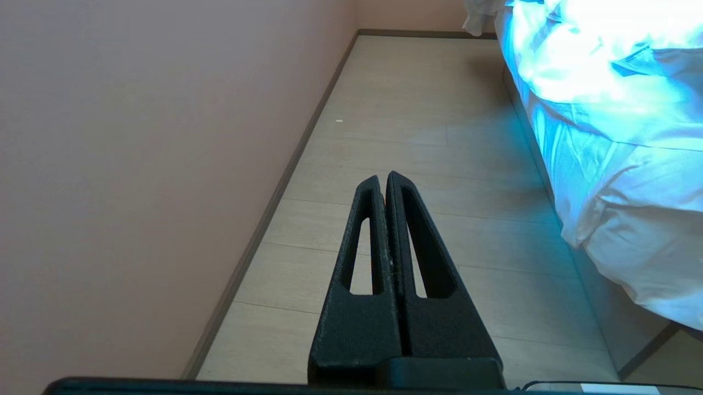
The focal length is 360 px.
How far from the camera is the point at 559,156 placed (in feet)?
2.19

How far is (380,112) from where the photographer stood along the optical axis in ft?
5.38

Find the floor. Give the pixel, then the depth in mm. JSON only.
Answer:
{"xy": [439, 137], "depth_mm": 1473}

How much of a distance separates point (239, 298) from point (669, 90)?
2.974 feet

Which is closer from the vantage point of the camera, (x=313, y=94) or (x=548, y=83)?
(x=548, y=83)

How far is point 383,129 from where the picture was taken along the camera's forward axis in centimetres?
152.7

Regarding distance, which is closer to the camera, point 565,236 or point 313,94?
point 565,236

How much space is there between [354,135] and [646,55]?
3.545 ft

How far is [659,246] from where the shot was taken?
18.24 inches

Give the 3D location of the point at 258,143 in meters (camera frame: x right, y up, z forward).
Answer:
(-0.261, 0.163, 0.991)

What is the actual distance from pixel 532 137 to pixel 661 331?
927mm

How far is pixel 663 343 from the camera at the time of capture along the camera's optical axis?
2.041 feet

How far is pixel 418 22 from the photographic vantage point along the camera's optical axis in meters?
2.43

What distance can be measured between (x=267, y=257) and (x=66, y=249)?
57.9 centimetres

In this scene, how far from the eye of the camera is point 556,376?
75.1 cm

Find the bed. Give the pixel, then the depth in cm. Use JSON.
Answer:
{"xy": [620, 137], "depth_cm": 47.9}

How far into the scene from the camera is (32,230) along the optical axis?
40.2 centimetres

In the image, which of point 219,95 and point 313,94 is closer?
point 219,95

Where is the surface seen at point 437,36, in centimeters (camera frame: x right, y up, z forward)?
(58.2, 114.4, 245.9)
